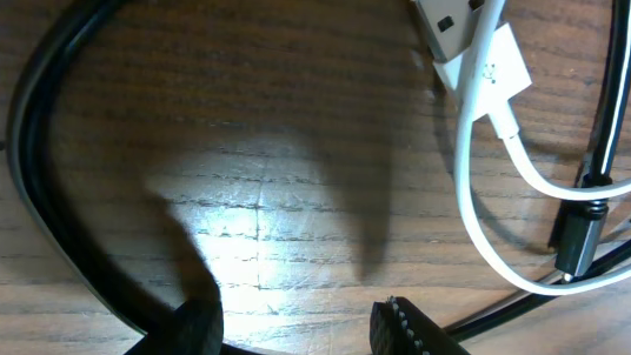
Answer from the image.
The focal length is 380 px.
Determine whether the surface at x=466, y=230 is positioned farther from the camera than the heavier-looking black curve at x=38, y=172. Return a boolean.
True
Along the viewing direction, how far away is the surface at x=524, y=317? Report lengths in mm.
140 millimeters
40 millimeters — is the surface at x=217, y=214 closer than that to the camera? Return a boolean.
False
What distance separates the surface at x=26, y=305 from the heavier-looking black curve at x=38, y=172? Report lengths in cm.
3.5 centimeters
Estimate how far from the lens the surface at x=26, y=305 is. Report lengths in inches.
3.1 inches
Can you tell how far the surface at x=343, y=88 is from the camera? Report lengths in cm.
7.4 centimeters
